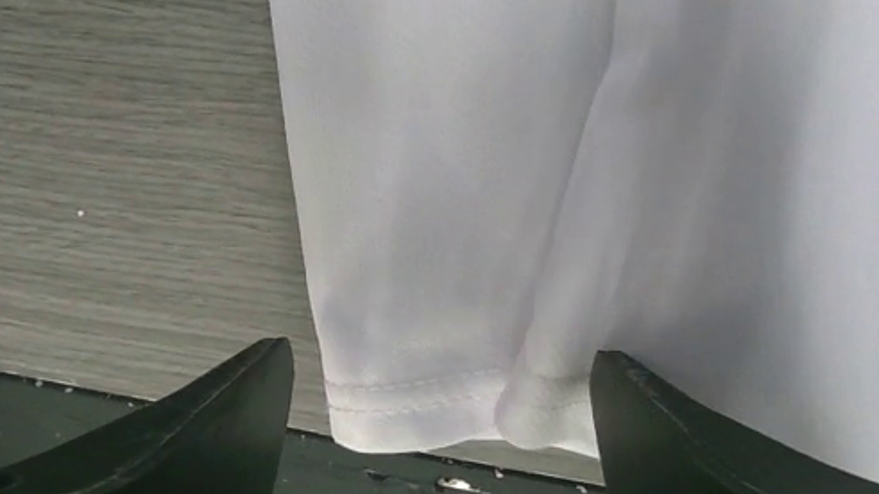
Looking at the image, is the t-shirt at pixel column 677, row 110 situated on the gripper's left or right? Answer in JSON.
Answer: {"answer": "right"}
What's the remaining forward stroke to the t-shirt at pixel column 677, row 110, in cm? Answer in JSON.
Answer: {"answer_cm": 2.6}
